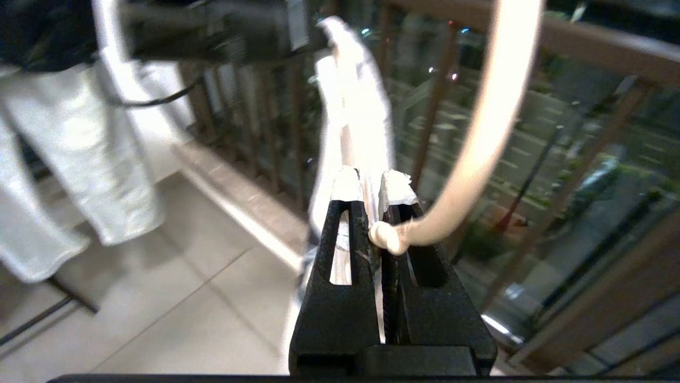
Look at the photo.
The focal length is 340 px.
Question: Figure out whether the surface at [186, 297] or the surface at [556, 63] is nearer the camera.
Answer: The surface at [556, 63].

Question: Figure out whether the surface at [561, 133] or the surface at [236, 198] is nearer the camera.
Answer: The surface at [561, 133].

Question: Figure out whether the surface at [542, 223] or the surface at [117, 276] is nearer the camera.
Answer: The surface at [542, 223].

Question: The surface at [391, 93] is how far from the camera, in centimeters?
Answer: 69.7cm.

